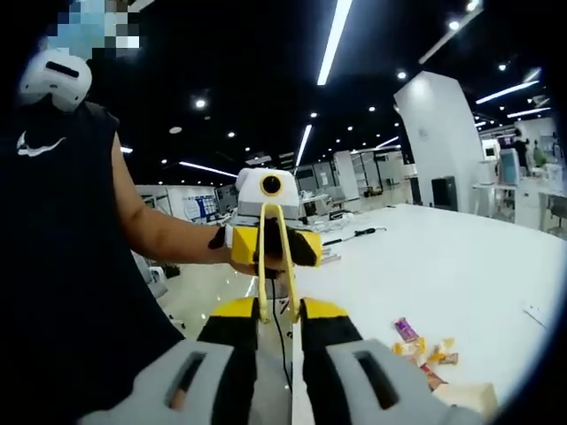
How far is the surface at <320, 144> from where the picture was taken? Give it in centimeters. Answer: About 523.0 cm from the camera.
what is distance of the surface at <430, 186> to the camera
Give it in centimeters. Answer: Estimated at 227.6 cm.
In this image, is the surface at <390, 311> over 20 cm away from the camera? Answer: yes
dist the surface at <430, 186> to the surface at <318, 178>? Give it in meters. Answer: About 3.709 m apart.
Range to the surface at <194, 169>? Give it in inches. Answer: Around 185.3 in.
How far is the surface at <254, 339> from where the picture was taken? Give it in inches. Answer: The camera is 2.7 in from the surface at <254, 339>.
